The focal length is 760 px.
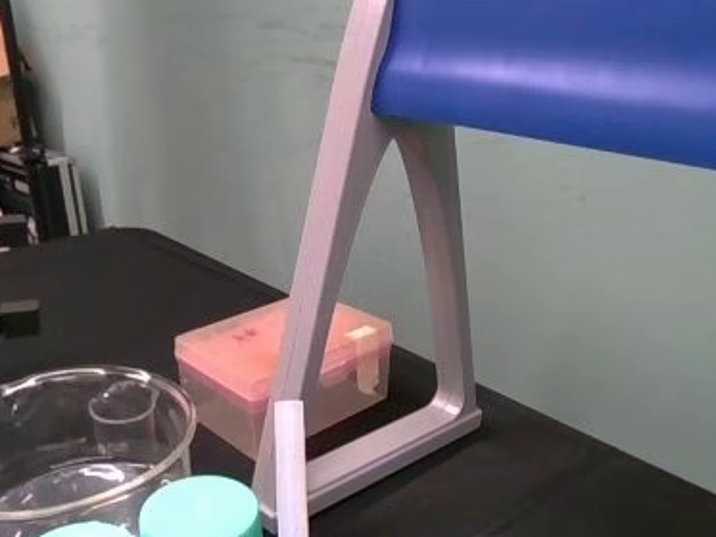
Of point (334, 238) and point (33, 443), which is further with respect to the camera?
point (334, 238)

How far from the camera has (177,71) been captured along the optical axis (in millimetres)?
1296

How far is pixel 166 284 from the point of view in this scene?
696 millimetres

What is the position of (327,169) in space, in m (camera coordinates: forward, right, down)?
(0.350, -0.014, -0.045)

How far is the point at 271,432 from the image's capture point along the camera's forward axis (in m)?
0.369

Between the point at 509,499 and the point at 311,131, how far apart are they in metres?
0.732

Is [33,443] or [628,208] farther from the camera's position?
[628,208]

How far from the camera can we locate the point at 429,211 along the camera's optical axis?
403 mm

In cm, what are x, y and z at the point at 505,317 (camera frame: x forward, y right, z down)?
(85.6, 16.4, 5.6)

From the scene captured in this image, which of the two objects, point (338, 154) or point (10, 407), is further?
point (338, 154)

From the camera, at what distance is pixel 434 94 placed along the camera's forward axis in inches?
12.46

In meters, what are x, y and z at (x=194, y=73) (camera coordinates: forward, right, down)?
(1.252, -0.270, -0.321)

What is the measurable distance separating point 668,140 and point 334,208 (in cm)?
14.6

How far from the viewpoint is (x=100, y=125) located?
5.263 ft

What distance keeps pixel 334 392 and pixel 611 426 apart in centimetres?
42.7

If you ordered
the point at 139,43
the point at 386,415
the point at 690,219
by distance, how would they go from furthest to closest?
the point at 139,43
the point at 690,219
the point at 386,415

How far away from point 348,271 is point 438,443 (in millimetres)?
611

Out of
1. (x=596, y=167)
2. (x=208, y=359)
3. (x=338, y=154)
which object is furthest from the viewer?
(x=596, y=167)

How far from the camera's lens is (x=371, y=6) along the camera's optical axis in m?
0.334

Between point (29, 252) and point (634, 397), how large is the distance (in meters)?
0.637

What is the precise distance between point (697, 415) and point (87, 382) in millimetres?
598

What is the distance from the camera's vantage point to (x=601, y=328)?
764mm

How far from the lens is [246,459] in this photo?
437mm
